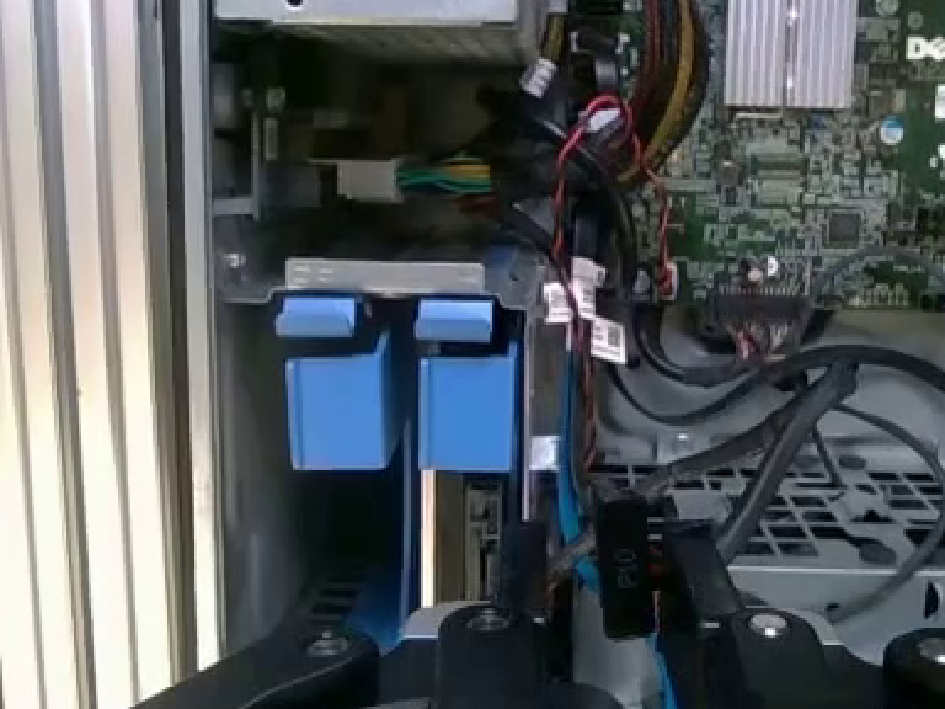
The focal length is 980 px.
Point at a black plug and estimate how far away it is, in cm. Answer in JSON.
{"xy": [623, 557], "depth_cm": 14.9}
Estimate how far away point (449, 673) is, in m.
0.106
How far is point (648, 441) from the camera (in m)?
0.368
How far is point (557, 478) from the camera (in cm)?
27.9
